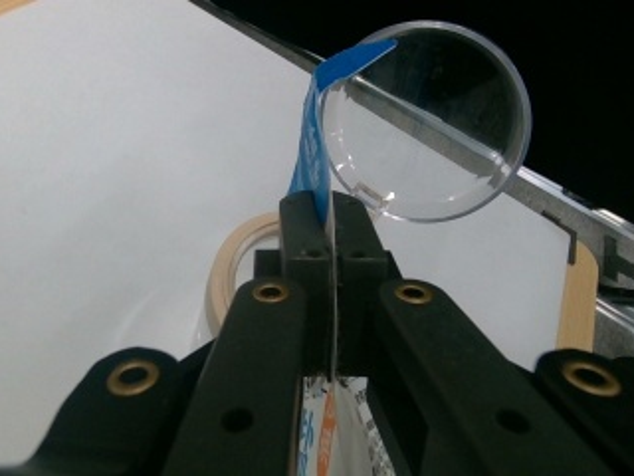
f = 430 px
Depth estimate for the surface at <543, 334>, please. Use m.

0.338

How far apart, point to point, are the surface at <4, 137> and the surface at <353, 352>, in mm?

296

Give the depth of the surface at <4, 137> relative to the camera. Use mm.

271

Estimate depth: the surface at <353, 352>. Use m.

0.089

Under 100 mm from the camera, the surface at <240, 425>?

yes

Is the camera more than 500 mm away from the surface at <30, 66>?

no

